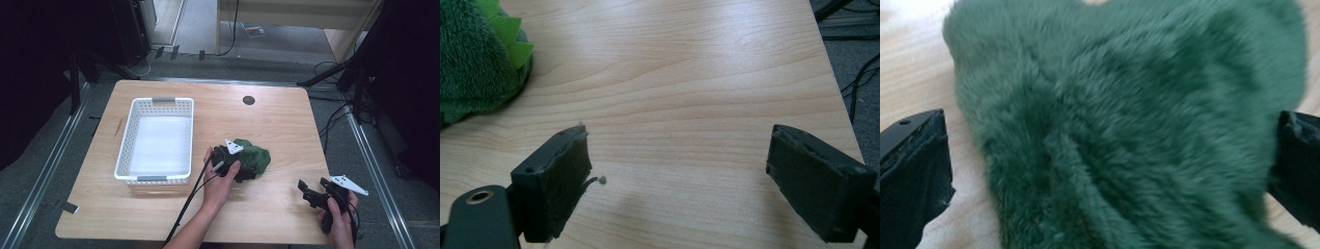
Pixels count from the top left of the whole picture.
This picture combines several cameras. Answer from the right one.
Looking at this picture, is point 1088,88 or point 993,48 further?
point 993,48

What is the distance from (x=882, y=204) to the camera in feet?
0.197

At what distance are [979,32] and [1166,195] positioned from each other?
0.256 feet

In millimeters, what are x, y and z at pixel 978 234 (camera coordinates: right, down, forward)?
(-45, 41, 116)

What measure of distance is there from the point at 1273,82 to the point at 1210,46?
0.062 ft

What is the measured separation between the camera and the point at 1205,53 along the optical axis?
0.087 m

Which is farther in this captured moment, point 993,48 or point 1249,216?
point 993,48

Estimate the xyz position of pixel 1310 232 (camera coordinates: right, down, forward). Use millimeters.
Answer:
(90, 46, 146)

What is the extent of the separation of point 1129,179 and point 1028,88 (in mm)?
35

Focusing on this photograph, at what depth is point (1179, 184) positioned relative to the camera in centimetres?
7.2

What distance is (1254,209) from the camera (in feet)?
0.256

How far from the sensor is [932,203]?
80 millimetres

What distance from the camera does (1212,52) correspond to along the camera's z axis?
0.088m

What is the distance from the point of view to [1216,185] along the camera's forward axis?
0.075 metres

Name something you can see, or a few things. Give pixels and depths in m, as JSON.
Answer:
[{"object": "furry green mass", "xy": [1132, 160], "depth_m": 0.072}]

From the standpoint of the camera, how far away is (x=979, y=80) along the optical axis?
0.097m

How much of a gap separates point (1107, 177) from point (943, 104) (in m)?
0.098

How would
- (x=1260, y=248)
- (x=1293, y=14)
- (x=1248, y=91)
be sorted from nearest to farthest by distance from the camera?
(x=1260, y=248), (x=1248, y=91), (x=1293, y=14)
